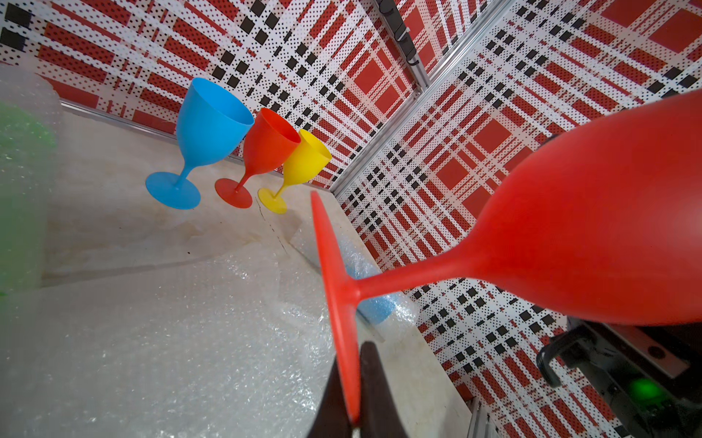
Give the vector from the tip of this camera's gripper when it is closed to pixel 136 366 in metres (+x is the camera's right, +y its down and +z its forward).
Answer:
(-0.204, 0.080, 0.133)

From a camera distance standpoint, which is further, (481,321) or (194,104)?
(481,321)

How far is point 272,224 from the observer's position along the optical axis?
20.39 inches

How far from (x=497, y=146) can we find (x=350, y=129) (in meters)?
0.428

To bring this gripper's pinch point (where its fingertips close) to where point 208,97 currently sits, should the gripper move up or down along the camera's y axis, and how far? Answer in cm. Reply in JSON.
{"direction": "up", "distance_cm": 21.0}

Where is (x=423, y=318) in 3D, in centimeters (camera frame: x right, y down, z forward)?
(20.5, 28.6, 73.7)

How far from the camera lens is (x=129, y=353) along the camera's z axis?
232mm

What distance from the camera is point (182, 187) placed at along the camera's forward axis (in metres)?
0.406

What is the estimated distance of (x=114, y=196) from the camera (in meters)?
0.320

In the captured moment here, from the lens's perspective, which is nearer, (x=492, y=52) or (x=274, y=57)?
(x=274, y=57)

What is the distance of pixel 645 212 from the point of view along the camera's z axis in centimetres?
6.5

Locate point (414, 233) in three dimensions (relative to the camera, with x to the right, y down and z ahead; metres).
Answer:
(0.189, 0.048, 0.777)

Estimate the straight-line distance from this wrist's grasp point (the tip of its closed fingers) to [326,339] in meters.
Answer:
0.354

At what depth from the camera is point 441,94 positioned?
2.561ft

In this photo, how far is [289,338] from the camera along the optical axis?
0.365 metres

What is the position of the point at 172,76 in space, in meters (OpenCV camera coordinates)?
(-0.332, -0.240, 0.448)

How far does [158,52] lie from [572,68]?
2.934ft

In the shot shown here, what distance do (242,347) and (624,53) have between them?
37.02 inches

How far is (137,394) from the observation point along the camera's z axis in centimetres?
21.8

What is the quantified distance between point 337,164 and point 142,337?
701 mm

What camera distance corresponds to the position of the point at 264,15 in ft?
1.459

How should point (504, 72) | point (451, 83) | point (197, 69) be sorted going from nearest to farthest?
point (197, 69), point (504, 72), point (451, 83)

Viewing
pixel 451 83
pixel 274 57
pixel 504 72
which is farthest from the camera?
pixel 451 83

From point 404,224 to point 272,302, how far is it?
1.688 feet

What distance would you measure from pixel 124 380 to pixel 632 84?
3.212 ft

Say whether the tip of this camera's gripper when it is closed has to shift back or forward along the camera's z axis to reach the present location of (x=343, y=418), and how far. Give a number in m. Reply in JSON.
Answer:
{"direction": "back", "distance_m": 0.034}
